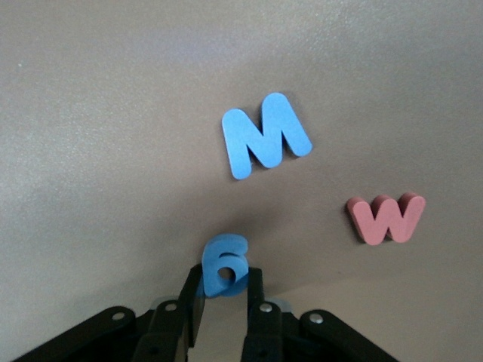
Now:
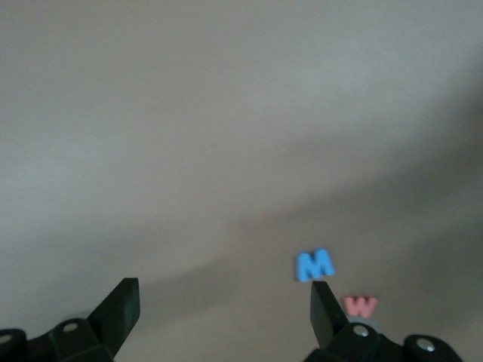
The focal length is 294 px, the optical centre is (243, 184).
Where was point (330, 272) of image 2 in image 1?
[309, 147]
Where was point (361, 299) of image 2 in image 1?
[390, 204]
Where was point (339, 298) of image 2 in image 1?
[342, 207]
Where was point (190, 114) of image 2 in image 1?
out of view
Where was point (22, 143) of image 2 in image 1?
out of view
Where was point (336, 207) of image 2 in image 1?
out of view
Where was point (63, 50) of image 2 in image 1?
out of view
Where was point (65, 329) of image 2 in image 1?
on the gripper
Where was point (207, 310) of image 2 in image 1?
[58, 264]
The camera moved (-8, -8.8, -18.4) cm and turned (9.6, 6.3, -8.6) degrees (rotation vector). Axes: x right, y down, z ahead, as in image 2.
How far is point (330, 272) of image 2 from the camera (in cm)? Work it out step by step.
In image 1: (309, 147)
Lens distortion: small
Without the rotation = (309, 147) rotated by (-9.6, -6.3, 8.6) degrees = (277, 204)
Disparity in y = 204 - 272 = -68 px
Pixels from centre = 204 - 184 = 20 px
Depth = (focal length × move down - pixels from centre × move ahead) / disparity = (294 × (-8.8) - 20 × (-18.4)) / (-68) = (-2587.2 - (-368)) / (-68) = -2219.2 / (-68) = 32.6 cm
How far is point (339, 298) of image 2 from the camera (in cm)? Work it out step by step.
In image 1: (342, 207)
Lens distortion: small
Without the rotation = (342, 207) rotated by (-9.6, -6.3, 8.6) degrees = (301, 268)
Disparity in x = 301 - 339 = -38 px
Pixels from centre = 301 - 243 = 58 px
Depth = (focal length × move right - pixels from centre × move ahead) / disparity = (294 × (-8) - 58 × (-18.4)) / (-38) = (-2352 - (-1067.2)) / (-38) = -1284.8 / (-38) = 33.8 cm
